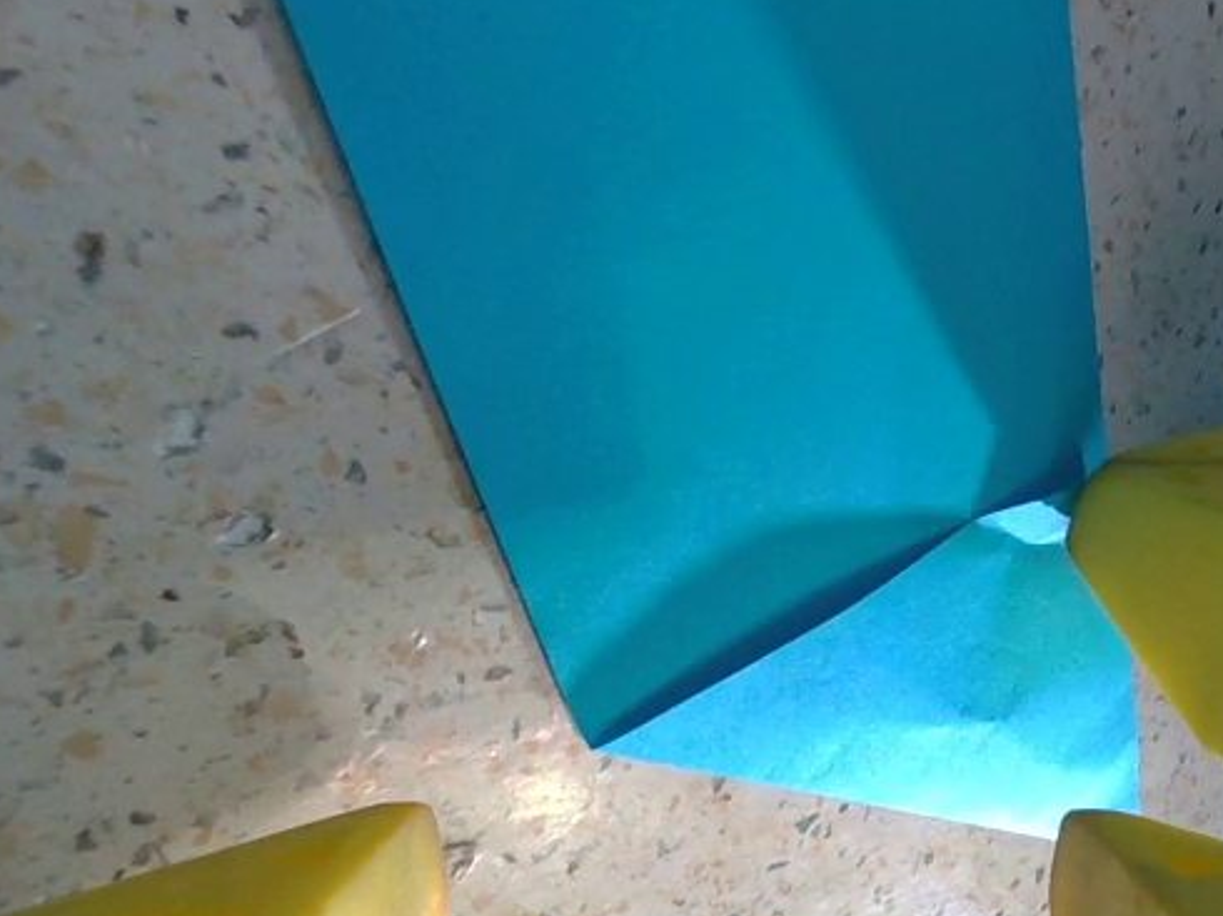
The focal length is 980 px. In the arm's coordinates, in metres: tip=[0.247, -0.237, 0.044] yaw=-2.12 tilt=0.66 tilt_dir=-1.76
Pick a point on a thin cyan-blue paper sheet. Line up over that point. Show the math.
Thin cyan-blue paper sheet: at (717, 178)
Spot straight below the gripper: (586, 725)
Gap right in the picture: about 0.019 m
Gap up in the picture: about 0.065 m
Picture right, in the arm's axes = (cos(yaw), sin(yaw)) = (cos(-2.12), sin(-2.12)) = (-0.522, -0.853)
Picture up, in the arm's axes = (-sin(yaw), cos(yaw)) = (0.853, -0.522)
Move = gap right * picture right + gap up * picture up = 0.019 * (-0.522, -0.853) + 0.065 * (0.853, -0.522) = (0.046, -0.050) m
Target = tip + move = (0.247, -0.237) + (0.046, -0.050) = (0.293, -0.287) m
Length of the move = sqrt(0.046^2 + (-0.050)^2) = 0.068 m
Lined up to begin with (within 0.02 m)? 0.068 >= 0.02, so no
